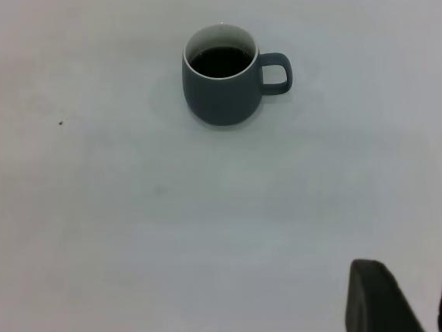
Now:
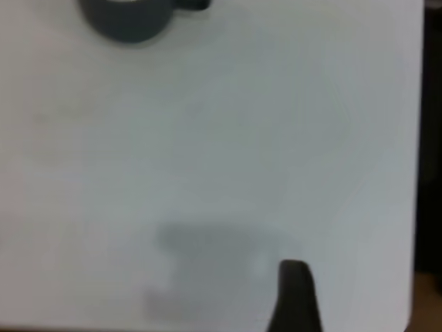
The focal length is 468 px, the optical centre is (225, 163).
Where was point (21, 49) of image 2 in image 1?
[142, 141]
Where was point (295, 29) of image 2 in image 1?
[367, 101]
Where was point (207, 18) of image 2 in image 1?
[289, 102]
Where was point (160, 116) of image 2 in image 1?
[257, 180]
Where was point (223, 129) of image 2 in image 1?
[315, 186]
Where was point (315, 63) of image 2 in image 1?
[392, 125]
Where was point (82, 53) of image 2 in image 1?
[189, 139]
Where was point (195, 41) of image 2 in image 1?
[280, 119]
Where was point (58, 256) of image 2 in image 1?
[176, 309]
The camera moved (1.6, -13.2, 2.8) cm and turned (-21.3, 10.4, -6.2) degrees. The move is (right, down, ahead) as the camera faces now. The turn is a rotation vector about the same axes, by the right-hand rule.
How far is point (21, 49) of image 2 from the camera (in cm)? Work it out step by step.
Match in image 1: (142, 141)
Lens distortion: small
Without the rotation = (142, 141) rotated by (21.3, -10.4, 6.2) degrees = (50, -68)
Parallax in y = -68 - 49 = -117 px
Pixels from centre = -68 - 163 = -231 px
Depth = (focal length * move down - pixels from centre * move ahead) / parallax = (468 * (-13.2) - (-231) * 2.8) / (-117) = (-6177.6 - (-646.8)) / (-117) = -5530.8 / (-117) = 47.3 cm
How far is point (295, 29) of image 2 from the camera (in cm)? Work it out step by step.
Match in image 1: (367, 101)
Lens distortion: small
Without the rotation = (367, 101) rotated by (21.3, -10.4, 6.2) degrees = (305, -74)
Parallax in y = -74 - 29 = -103 px
Pixels from centre = -74 - 163 = -237 px
Depth = (focal length * move down - pixels from centre * move ahead) / parallax = (468 * (-13.2) - (-237) * 2.8) / (-103) = (-6177.6 - (-663.6)) / (-103) = -5514 / (-103) = 53.5 cm
